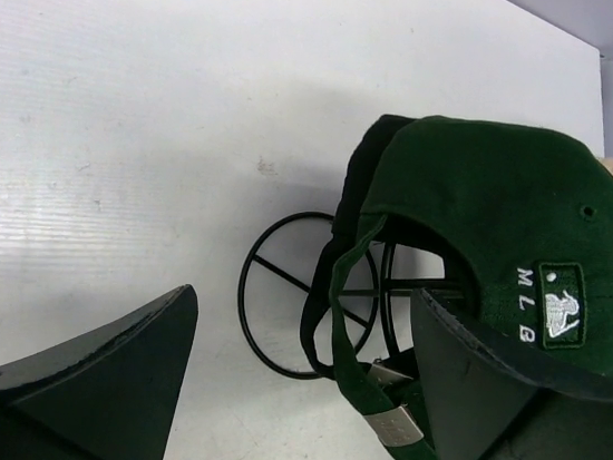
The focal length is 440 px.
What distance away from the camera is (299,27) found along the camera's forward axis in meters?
0.392

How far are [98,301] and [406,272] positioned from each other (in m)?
0.283

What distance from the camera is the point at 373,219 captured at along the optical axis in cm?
19.0

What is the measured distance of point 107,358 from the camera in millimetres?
88

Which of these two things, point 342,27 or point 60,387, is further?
point 342,27

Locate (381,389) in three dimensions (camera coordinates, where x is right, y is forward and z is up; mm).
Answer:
(31, 177, -66)

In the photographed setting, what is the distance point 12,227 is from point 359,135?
0.288 meters

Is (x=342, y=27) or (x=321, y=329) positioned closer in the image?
(x=321, y=329)

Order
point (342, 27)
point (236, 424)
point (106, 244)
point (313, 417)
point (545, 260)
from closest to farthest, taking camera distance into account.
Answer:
1. point (545, 260)
2. point (106, 244)
3. point (236, 424)
4. point (313, 417)
5. point (342, 27)

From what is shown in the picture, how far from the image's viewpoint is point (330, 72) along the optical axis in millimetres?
407

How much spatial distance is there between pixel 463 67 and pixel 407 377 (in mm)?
440

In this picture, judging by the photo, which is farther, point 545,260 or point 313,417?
point 313,417

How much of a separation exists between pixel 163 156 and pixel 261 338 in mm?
158

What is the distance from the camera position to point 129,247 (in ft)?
0.997

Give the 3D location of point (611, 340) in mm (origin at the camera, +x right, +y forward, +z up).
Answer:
(110, 152, -40)

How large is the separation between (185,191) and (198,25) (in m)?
0.130

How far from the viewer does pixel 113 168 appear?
0.302 meters

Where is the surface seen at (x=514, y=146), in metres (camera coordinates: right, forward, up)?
(0.090, 0.187, 0.036)

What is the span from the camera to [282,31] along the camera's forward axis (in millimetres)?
382

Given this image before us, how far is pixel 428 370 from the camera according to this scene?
123 millimetres

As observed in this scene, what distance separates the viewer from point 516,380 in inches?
2.76

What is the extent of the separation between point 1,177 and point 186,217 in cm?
11.4

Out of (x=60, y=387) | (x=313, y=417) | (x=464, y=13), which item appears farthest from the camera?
(x=464, y=13)
